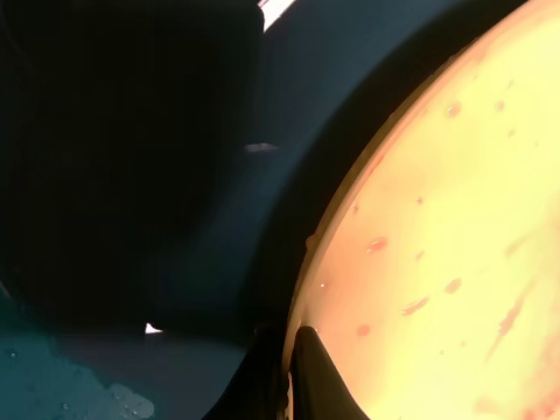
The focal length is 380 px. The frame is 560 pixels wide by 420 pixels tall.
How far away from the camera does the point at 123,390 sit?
0.308 ft

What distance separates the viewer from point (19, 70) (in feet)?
0.215

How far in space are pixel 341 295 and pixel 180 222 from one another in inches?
1.67

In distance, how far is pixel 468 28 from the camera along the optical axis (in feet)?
0.256

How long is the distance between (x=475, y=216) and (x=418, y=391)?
0.057m

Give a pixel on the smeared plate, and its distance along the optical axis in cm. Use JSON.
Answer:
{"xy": [471, 222], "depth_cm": 9.6}

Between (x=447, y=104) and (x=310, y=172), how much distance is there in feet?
0.111

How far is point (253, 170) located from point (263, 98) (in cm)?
1.4

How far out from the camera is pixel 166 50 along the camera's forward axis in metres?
0.069

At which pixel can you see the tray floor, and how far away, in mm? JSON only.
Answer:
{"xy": [28, 362], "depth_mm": 86}

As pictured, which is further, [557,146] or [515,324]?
[515,324]

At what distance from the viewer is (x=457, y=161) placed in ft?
0.290

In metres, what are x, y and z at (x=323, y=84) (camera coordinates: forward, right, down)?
(0.075, 0.009, -0.025)

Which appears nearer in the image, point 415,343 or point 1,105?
point 1,105

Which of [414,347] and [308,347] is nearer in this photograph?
[308,347]

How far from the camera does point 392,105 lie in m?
0.080

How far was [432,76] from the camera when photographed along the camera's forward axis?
0.263ft

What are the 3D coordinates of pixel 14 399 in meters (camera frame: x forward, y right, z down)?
(0.088, -0.062, 0.044)

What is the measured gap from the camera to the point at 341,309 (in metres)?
0.095
